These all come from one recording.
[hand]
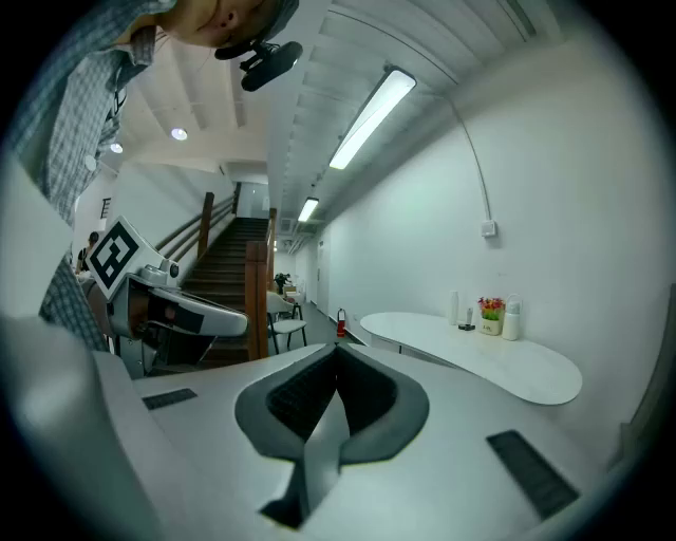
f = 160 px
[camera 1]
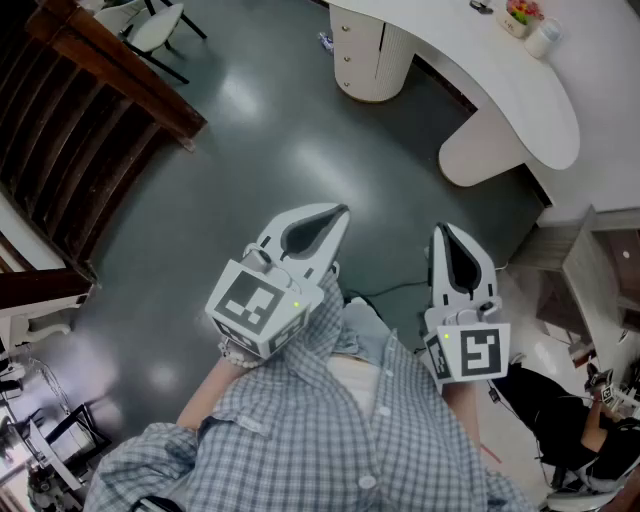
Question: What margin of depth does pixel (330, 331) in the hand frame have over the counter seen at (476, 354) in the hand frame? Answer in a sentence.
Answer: Pixel (330, 331) in the hand frame sits 7.6 feet further back.

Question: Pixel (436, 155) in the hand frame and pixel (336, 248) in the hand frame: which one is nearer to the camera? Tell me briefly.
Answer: Going with pixel (436, 155) in the hand frame.

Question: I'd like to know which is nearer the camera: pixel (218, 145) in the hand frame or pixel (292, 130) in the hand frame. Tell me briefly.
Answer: pixel (292, 130) in the hand frame

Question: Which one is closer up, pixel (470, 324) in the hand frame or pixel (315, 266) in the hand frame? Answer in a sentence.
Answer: Pixel (470, 324) in the hand frame is closer to the camera.

